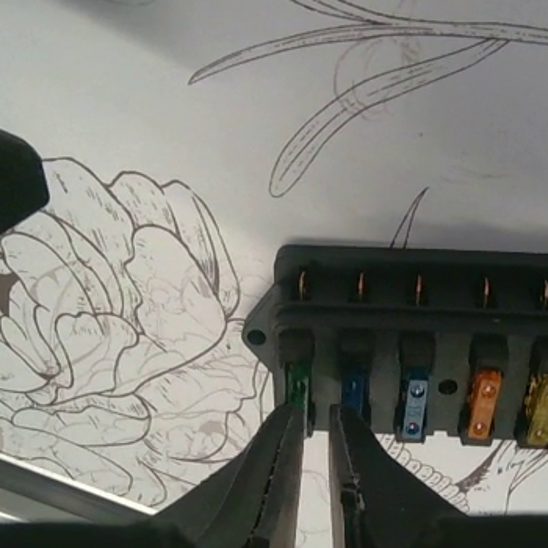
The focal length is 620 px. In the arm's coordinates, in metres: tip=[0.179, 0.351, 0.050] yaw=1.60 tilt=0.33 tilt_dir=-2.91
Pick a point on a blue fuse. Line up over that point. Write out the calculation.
Blue fuse: pixel (415, 381)
Spot straight below the gripper: (305, 390)
Error right in the image ≈ 0.027 m
Error up in the image ≈ 0.006 m
Image right, in the arm's axes = (cos(yaw), sin(yaw)) = (cos(1.60), sin(1.60)) = (-0.029, 1.000)
Image up, in the arm's axes = (-sin(yaw), cos(yaw)) = (-1.000, -0.029)
Move = error right · image right + error up · image up = 0.027 · (-0.029, 1.000) + 0.006 · (-1.000, -0.029) = (-0.007, 0.027) m
Goal = tip + move = (0.179, 0.351) + (-0.007, 0.027) = (0.172, 0.378) m
Distance to move = √((-0.007)² + 0.027²) = 0.028 m
Lined up to begin with (within 0.02 m)? 0.028 ≥ 0.02, so no
